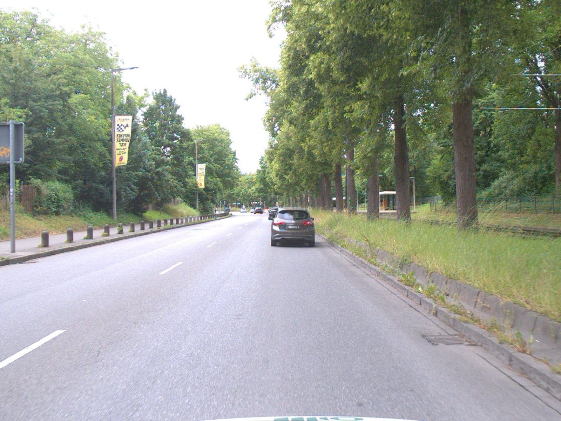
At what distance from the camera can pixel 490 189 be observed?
162ft

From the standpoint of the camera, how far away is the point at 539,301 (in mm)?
6454

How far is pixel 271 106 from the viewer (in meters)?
29.8

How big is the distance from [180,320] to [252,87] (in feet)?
75.7

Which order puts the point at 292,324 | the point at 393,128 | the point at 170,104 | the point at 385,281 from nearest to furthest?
1. the point at 292,324
2. the point at 385,281
3. the point at 393,128
4. the point at 170,104

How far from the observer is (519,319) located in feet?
21.7

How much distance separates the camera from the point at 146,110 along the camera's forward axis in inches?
2554

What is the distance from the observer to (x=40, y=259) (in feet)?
57.2

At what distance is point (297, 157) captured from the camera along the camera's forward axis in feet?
169

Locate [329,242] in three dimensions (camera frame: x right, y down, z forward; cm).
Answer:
(215, 136, 2505)

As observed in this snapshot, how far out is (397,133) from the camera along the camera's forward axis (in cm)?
2268

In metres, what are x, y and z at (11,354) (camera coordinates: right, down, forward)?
(-2.78, 1.42, 5.91)

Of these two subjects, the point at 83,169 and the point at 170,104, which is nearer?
the point at 83,169

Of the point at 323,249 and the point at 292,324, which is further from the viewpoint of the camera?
the point at 323,249

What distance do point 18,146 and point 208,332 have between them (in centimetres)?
1407

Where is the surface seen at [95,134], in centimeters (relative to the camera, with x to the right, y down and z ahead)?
(-1318, -514, 4046)

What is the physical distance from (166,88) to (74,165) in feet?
91.6

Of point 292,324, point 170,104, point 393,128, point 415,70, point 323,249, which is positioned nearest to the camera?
point 292,324

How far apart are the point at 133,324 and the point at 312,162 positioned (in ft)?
123

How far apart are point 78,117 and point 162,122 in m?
25.4

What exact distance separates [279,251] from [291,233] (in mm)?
1859

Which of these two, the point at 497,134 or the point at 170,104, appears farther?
the point at 170,104

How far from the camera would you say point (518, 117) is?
4471 centimetres
